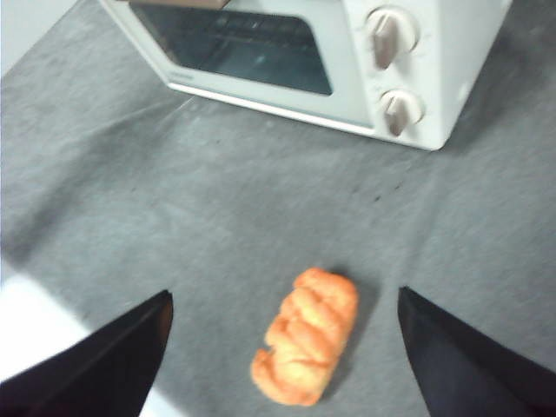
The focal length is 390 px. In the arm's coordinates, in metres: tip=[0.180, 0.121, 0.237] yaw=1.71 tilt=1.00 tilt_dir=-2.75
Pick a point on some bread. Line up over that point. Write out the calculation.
Bread: at (307, 334)
Where the gripper would land: (389, 398)
Error right in the picture ≈ -0.050 m
Error up in the picture ≈ 0.039 m
Picture right, in the arm's axes = (cos(yaw), sin(yaw)) = (cos(1.71), sin(1.71)) = (-0.139, 0.990)
Picture up, in the arm's axes = (-sin(yaw), cos(yaw)) = (-0.990, -0.139)
Move = error right · picture right + error up · picture up = -0.050 · (-0.139, 0.990) + 0.039 · (-0.990, -0.139) = (-0.032, -0.055) m
New position = tip + move = (0.180, 0.121) + (-0.032, -0.055) = (0.148, 0.066) m
Distance to move = √((-0.032)² + (-0.055)²) = 0.064 m
Lined up before the move (within 0.02 m)? 0.064 ≥ 0.02, so no
